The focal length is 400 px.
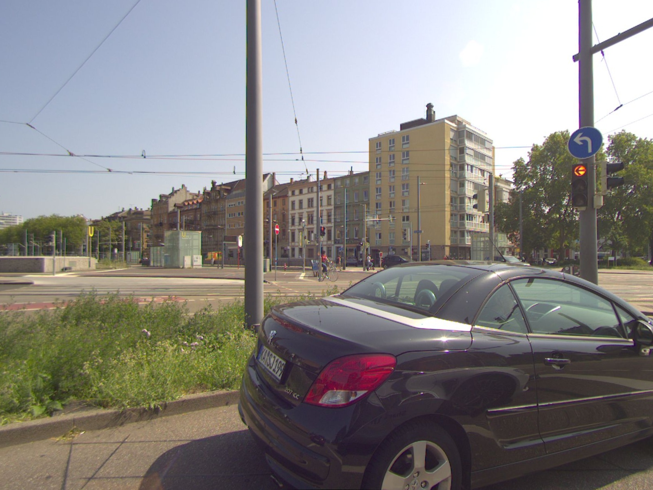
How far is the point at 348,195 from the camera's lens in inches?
3110

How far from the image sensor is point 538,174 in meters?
61.4

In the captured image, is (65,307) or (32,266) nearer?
(65,307)

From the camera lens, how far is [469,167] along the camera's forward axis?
227 feet

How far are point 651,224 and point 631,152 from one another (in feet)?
34.9

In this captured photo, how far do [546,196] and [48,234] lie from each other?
2473 inches

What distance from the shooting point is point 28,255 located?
3589cm

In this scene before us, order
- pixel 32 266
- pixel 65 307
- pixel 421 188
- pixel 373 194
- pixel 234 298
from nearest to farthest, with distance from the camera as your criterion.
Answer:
pixel 65 307
pixel 234 298
pixel 32 266
pixel 421 188
pixel 373 194

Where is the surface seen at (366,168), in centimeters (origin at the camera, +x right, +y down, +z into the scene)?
(751, -1370, 7523)

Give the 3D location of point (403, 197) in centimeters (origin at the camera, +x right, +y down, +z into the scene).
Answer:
(1337, -796, 6988)

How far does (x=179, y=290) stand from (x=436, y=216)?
5538cm

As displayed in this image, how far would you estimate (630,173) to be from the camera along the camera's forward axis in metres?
57.4

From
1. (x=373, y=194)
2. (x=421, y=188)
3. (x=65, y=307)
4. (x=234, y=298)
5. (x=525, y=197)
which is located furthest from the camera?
(x=373, y=194)

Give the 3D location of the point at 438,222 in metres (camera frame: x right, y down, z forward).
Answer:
(18.29, -3.47, 65.00)

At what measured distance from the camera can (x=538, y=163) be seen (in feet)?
200

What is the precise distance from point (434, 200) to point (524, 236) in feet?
48.7

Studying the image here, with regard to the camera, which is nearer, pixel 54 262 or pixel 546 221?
pixel 54 262

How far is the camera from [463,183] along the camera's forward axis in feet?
220

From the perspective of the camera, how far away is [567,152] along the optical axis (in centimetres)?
796

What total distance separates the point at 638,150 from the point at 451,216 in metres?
27.8

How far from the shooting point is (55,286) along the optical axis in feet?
59.7

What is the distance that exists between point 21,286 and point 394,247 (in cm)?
5909
